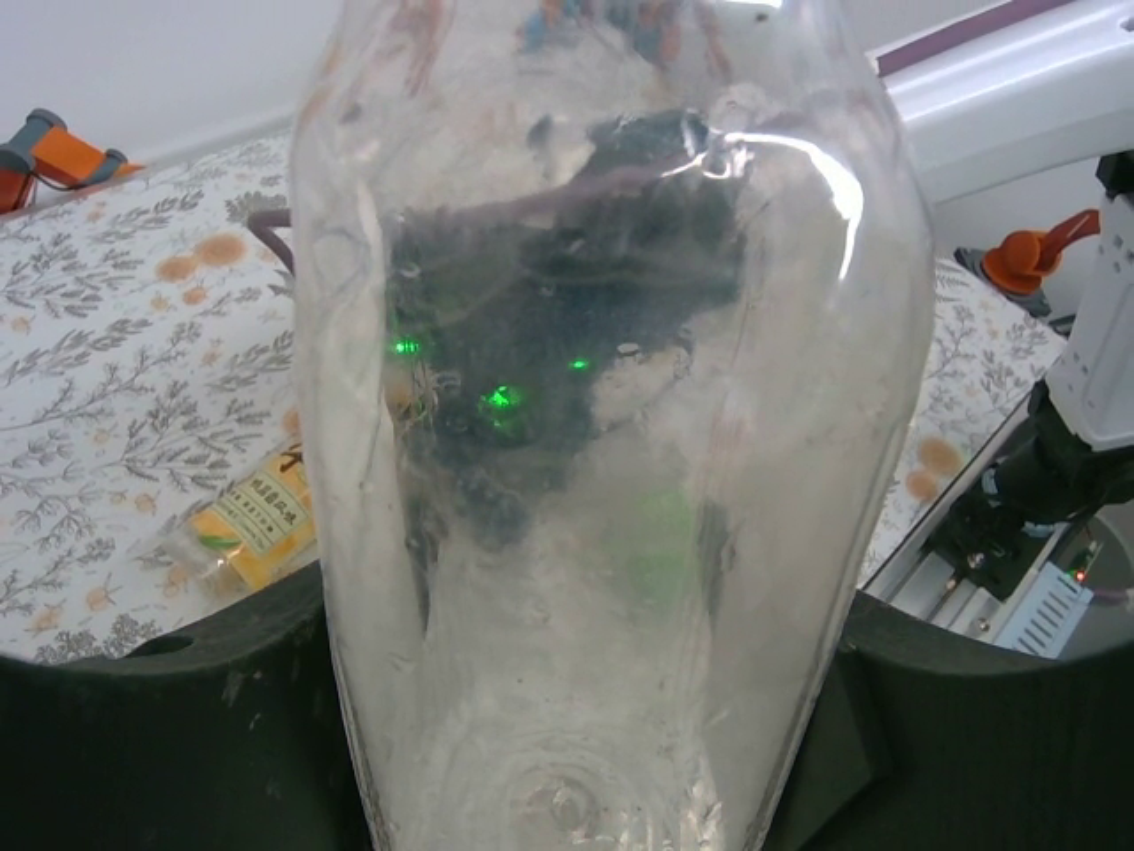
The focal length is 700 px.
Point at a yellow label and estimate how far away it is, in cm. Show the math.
Location: (257, 527)
Endpoints: (241, 483), (295, 555)
Size in pixels = sqrt((295 - 241)^2 + (555 - 483)^2) = 90 px
Physical size ≈ 5.6 cm
Distance = focal length * physical size / size in pixels = 700 * 5.6 / 90 = 43.6 cm
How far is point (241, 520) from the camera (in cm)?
41.8
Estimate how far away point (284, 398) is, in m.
0.542
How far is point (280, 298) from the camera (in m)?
0.597
